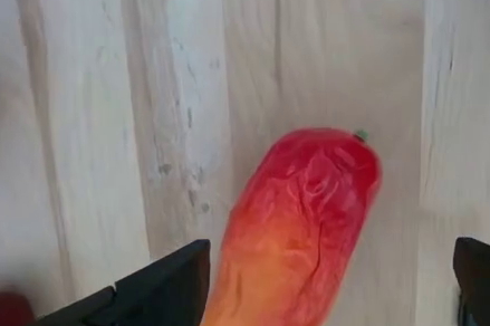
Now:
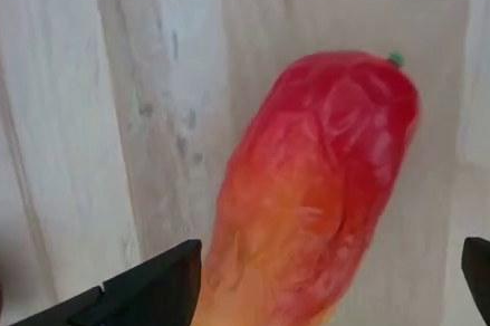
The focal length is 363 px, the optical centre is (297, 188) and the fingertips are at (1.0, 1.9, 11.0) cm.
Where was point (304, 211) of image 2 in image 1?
[288, 254]
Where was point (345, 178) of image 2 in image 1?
[320, 229]
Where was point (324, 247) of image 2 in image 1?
[304, 282]
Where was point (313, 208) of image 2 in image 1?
[296, 252]
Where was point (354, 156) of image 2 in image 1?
[327, 212]
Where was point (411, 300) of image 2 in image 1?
out of view
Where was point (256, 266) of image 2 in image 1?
[250, 297]
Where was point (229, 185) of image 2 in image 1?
[230, 233]
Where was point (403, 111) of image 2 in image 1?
[365, 176]
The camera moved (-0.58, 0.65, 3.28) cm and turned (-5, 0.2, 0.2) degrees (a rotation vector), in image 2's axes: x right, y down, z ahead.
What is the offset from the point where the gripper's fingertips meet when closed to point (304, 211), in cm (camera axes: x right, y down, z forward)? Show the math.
In image 1: (288, 254)
Lens distortion: small
With the camera's turn undone = (288, 254) rotated by (5, -0.2, -0.2) degrees = (287, 222)
Shift in x = 287 − 304 = -17 px
Pixels from centre = 287 − 297 = -10 px
Depth = (focal length × move right − pixels from centre × move ahead) ÷ shift = (363 × (-0.58) − (-10) × 3.28) ÷ (-17) = (-210.54 − (-32.8)) ÷ (-17) = -177.74 ÷ (-17) = 10.5 cm
Right of the camera = (x − centre x) × depth ÷ focal length = (304 − 297) × 10.5 ÷ 363 = 0.2 cm
Down from the camera = (y − centre y) × depth ÷ focal length = (211 − 188) × 10.5 ÷ 363 = 0.7 cm
From the fingertips = (right, down, depth) − fingertips = (0.2, 0.7, 10.5) − (1.0, 1.9, 11.0) = (-0.8, -1.2, -0.5) cm
Between the fingers? maybe
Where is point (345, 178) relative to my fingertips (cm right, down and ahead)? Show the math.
In image 1: (320, 229)
Lens distortion: small
With the camera's turn undone = (320, 229) rotated by (5, -0.2, -0.2) degrees = (319, 197)
Shift in x = 319 − 345 = -26 px
Pixels from centre = 319 − 297 = 22 px
Depth = (focal length × move right − pixels from centre × move ahead) ÷ shift = (363 × (-0.58) − 22 × 3.28) ÷ (-26) = (-210.54 − 72.16) ÷ (-26) = -282.7 ÷ (-26) = 10.9 cm
Right of the camera = (x − centre x) × depth ÷ focal length = (345 − 297) × 10.9 ÷ 363 = 1.4 cm
Down from the camera = (y − centre y) × depth ÷ focal length = (178 − 188) × 10.9 ÷ 363 = -0.3 cm
From the fingertips = (right, down, depth) − fingertips = (1.4, -0.3, 10.9) − (1.0, 1.9, 11.0) = (0.4, -2.2, -0.1) cm
Between the fingers? no
